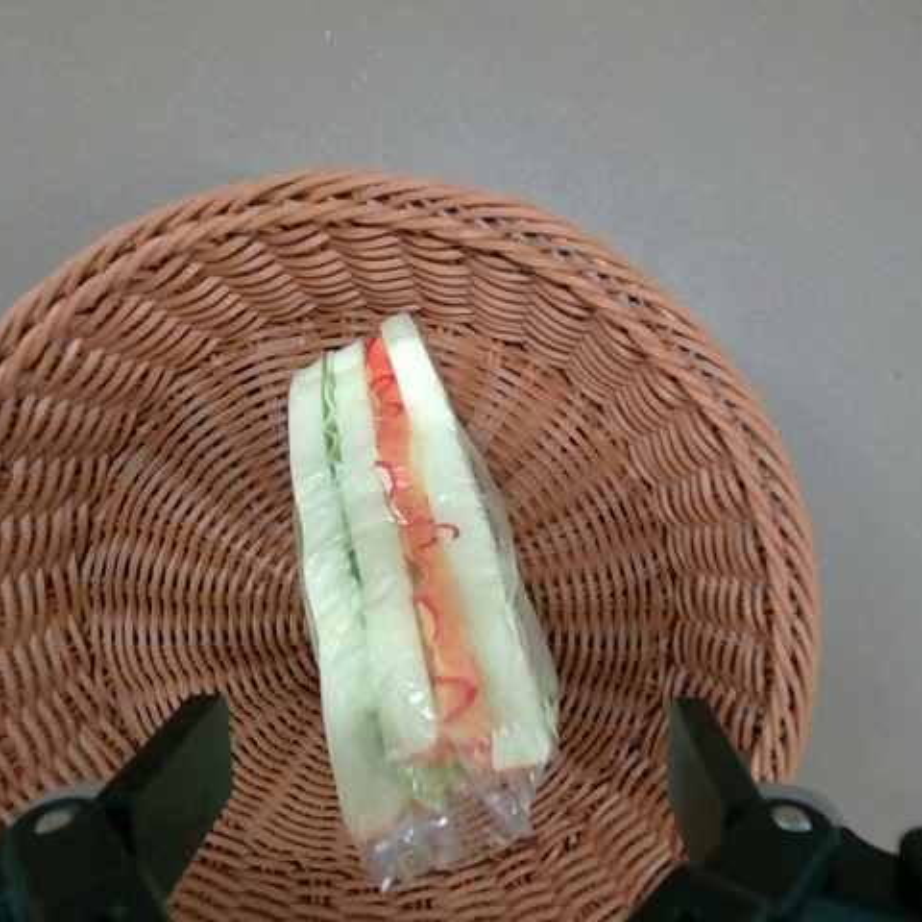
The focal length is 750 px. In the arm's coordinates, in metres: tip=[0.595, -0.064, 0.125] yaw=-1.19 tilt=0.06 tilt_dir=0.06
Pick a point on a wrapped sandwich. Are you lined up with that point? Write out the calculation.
Wrapped sandwich: pixel (415, 596)
Going straight down, the gripper lands at: (455, 707)
Error right in the image ≈ -0.010 m
Error up in the image ≈ 0.020 m
Image right, in the arm's axes = (cos(yaw), sin(yaw)) = (cos(-1.19), sin(-1.19)) = (0.372, -0.928)
Image up, in the arm's axes = (-sin(yaw), cos(yaw)) = (0.928, 0.372)
Move = error right × image right + error up × image up = -0.010 × (0.372, -0.928) + 0.020 × (0.928, 0.372) = (0.015, 0.017) m
Goal = tip + move = (0.595, -0.064) + (0.015, 0.017) = (0.610, -0.047) m
Length of the move = √(0.015² + 0.017²) = 0.023 m
Lined up (within 0.02 m)? 0.023 ≥ 0.02, so no
